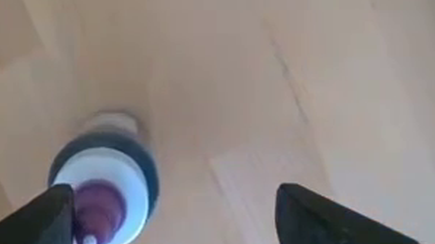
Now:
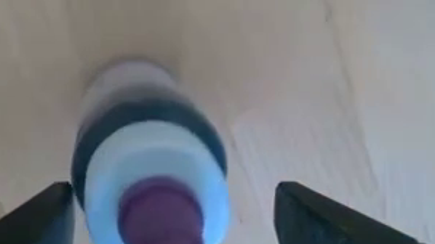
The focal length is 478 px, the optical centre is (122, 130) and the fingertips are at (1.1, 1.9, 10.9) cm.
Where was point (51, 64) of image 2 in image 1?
[61, 115]
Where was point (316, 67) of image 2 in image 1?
[276, 111]
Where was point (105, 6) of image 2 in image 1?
[102, 69]
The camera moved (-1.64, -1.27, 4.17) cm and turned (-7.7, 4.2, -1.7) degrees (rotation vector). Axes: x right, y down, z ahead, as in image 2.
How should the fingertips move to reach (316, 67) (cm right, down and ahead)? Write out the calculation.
In image 1: (276, 111)
Lens distortion: small
With the camera's turn undone = (276, 111) rotated by (7.7, -4.2, 1.7) degrees = (241, 51)
Parallax in x = 241 - 316 = -75 px
Pixels from centre = 241 - 122 = 119 px
Depth = (focal length × move right - pixels from centre × move ahead) / parallax = (478 × (-1.64) - 119 × 4.17) / (-75) = (-783.92 - 496.23) / (-75) = -1280.15 / (-75) = 17.1 cm
Right of the camera = (x - centre x) × depth / focal length = (316 - 122) × 17.1 / 478 = 6.9 cm
Down from the camera = (y - centre y) × depth / focal length = (67 - 130) × 17.1 / 478 = -2.3 cm
From the fingertips = (right, down, depth) - fingertips = (6.9, -2.3, 17.1) - (1.1, 1.9, 10.9) = (5.8, -4.2, 6.2) cm
Between the fingers? no
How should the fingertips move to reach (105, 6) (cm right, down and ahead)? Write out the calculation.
In image 1: (102, 69)
Lens distortion: small
With the camera's turn undone = (102, 69) rotated by (7.7, -4.2, 1.7) degrees = (69, 0)
Parallax in x = 69 - 105 = -36 px
Pixels from centre = 69 - 122 = -53 px
Depth = (focal length × move right - pixels from centre × move ahead) / parallax = (478 × (-1.64) - (-53) × 4.17) / (-36) = (-783.92 - (-221.01)) / (-36) = -562.91 / (-36) = 15.6 cm
Right of the camera = (x - centre x) × depth / focal length = (105 - 122) × 15.6 / 478 = -0.6 cm
Down from the camera = (y - centre y) × depth / focal length = (6 - 130) × 15.6 / 478 = -4.0 cm
From the fingertips = (right, down, depth) - fingertips = (-0.6, -4.0, 15.6) - (1.1, 1.9, 10.9) = (-1.7, -5.9, 4.7) cm
Between the fingers? no
